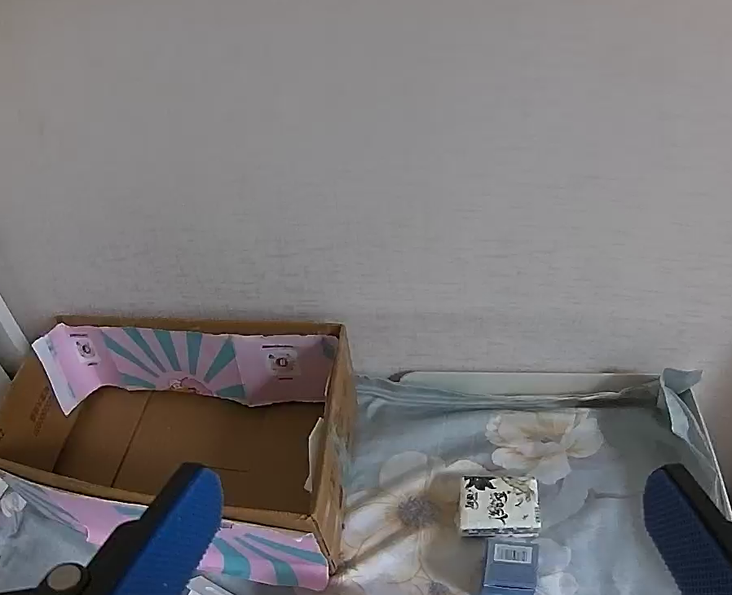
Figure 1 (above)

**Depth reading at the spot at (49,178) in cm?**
43.1 centimetres

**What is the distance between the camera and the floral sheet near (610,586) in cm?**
33.8 centimetres

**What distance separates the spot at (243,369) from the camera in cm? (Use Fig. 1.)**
51.7 centimetres

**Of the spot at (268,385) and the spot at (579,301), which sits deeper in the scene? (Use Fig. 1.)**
The spot at (268,385)

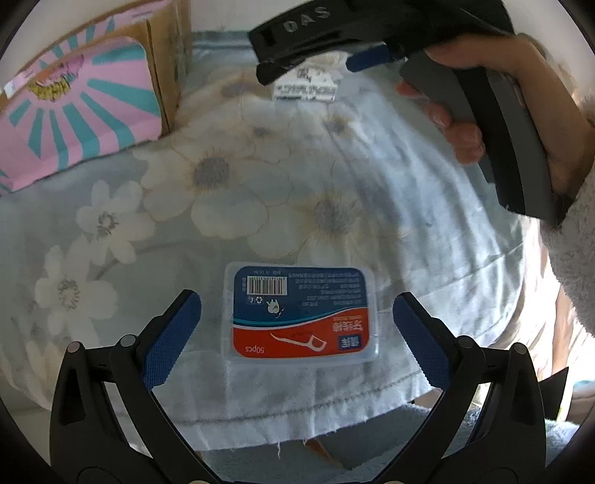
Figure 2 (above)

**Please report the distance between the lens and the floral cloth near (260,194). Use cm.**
15.4 centimetres

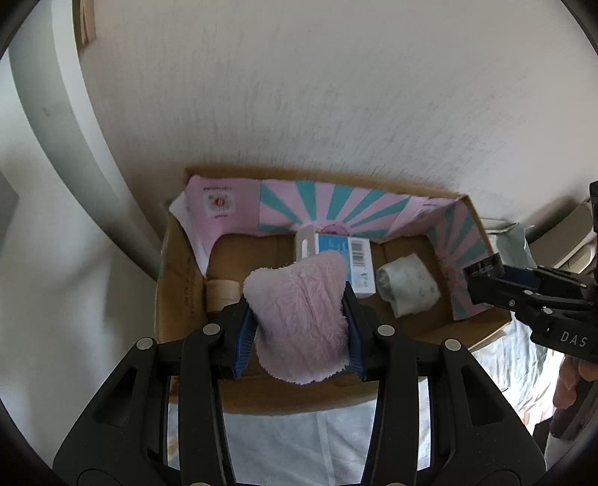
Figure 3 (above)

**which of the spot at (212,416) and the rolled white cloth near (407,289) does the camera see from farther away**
The rolled white cloth near (407,289)

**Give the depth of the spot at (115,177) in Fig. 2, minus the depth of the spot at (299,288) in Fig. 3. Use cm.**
4.4 centimetres

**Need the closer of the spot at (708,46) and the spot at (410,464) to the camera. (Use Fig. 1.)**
The spot at (708,46)

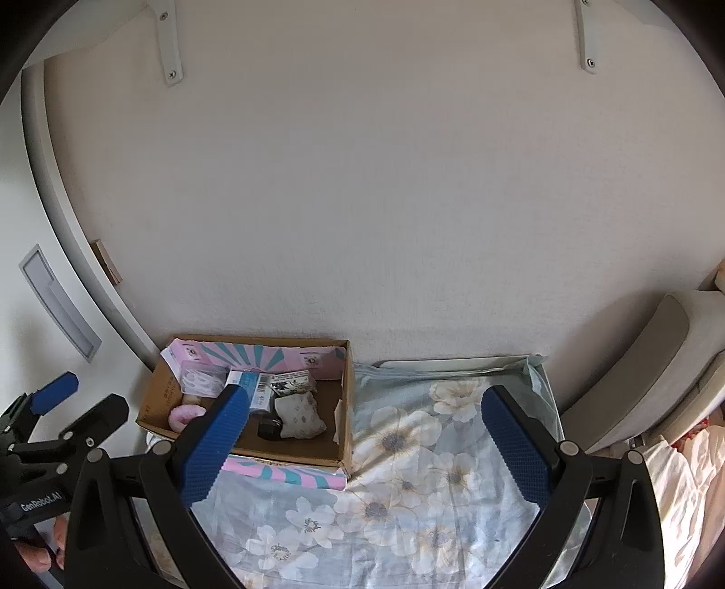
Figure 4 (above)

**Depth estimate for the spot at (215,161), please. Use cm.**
22.8 centimetres

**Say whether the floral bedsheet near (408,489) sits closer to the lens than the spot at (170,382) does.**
Yes

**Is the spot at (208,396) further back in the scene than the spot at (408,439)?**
Yes

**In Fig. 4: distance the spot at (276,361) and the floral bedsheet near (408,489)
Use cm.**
26.4 centimetres

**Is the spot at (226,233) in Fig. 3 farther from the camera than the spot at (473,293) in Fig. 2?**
Yes

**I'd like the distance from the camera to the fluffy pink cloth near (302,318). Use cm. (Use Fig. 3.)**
9.6 centimetres

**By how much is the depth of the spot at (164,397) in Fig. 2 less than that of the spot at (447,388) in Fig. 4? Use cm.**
30.5 centimetres

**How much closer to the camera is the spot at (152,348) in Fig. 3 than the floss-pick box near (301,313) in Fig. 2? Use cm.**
5.7 centimetres

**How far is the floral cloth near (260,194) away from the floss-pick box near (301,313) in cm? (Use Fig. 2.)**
8.4 centimetres

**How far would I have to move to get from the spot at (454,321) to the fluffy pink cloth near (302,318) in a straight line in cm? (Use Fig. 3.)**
27.0 centimetres

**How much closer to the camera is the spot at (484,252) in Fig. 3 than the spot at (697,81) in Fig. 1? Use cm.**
9.5 centimetres

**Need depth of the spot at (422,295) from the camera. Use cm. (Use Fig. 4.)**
32.6 centimetres

